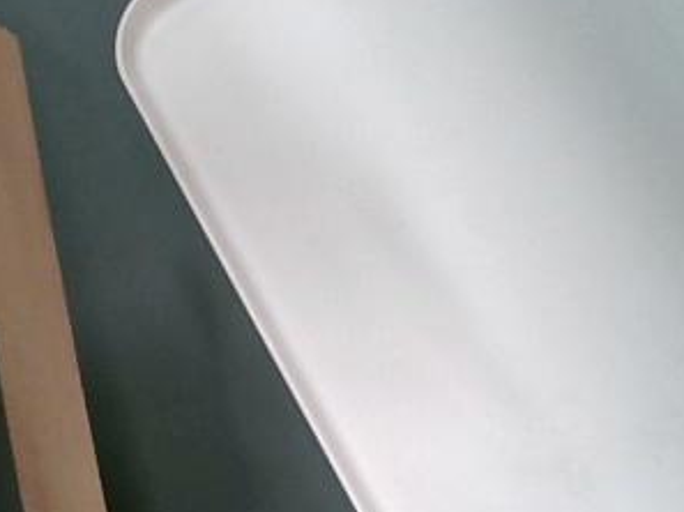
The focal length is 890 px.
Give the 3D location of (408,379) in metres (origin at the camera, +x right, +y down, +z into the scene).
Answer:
(0.031, 0.059, 0.420)

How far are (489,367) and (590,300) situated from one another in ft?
0.174

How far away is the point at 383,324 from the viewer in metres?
0.425

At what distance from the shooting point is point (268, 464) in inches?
17.13

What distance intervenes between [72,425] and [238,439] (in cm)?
16.8

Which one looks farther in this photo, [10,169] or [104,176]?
[104,176]

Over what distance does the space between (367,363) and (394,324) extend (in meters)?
0.023

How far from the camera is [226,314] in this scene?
44.6cm

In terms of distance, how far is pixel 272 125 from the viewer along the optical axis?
1.468 feet

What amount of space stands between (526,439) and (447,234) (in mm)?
100

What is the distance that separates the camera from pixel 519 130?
0.417 metres

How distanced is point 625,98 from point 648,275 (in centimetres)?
7.8

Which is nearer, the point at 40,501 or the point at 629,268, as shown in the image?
the point at 40,501

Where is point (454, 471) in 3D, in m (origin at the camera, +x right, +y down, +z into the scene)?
(0.052, 0.100, 0.411)

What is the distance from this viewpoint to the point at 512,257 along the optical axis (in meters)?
0.413

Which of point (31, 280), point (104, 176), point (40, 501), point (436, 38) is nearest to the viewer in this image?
point (40, 501)

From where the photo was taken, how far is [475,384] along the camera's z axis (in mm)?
412

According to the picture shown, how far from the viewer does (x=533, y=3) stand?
421mm

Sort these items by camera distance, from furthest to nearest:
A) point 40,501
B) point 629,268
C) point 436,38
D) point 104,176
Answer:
point 104,176, point 436,38, point 629,268, point 40,501

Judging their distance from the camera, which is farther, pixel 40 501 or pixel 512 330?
pixel 512 330

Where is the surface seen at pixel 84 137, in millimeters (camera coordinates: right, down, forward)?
(-139, -63, 474)

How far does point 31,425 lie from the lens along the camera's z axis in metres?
0.255

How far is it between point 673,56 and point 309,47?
0.164 metres
